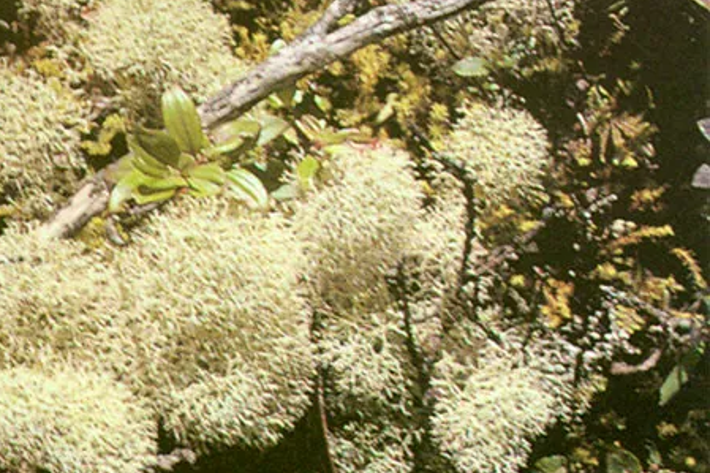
Can you tell how far the lichen clump at x=160, y=29 is from the camera?
48.5 centimetres.
What depth would a depth sensor at the camera report for the pale green lichen at x=219, y=323?
47.3 centimetres.
Tell me how far into the scene the bare branch at x=434, y=11 sits, measured from the camera.
49.0 centimetres.
